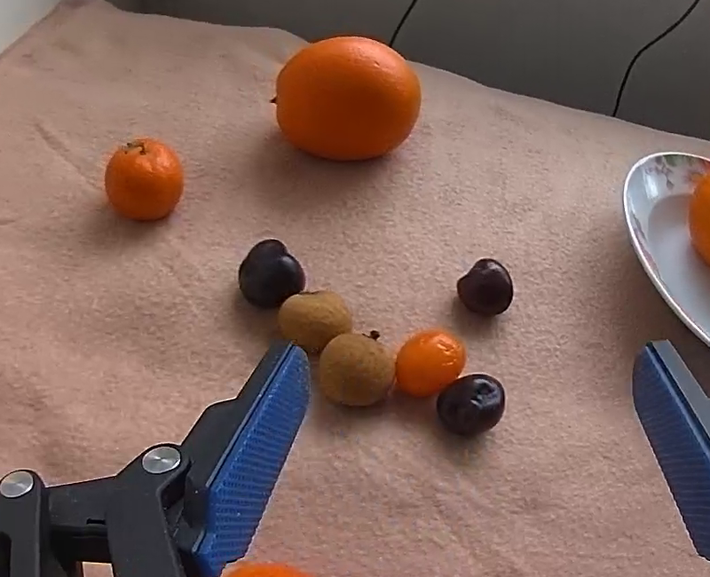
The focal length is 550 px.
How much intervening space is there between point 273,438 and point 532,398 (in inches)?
5.63

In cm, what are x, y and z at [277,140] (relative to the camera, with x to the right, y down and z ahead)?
(-4.3, -7.6, 28.0)

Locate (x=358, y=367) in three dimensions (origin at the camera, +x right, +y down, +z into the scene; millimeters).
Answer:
(1, 28, 189)

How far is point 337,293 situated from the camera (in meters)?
0.23

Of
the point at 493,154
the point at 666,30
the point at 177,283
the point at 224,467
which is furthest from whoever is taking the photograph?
the point at 666,30

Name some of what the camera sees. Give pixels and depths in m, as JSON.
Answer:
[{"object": "small tangerine", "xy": [145, 179], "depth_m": 0.220}, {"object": "kumquat", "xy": [429, 363], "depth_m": 0.198}]

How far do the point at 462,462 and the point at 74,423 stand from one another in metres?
0.14

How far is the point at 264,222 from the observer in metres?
0.25

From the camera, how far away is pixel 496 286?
22.6cm

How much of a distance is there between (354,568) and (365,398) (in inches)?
2.40

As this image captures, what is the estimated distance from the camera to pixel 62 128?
257mm

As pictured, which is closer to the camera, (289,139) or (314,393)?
(314,393)

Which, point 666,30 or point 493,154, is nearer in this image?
point 493,154

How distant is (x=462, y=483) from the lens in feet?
0.61

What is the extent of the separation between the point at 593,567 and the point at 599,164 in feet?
0.82

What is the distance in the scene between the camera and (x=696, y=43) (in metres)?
0.42

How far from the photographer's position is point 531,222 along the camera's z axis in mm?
275

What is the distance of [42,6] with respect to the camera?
30.3 cm
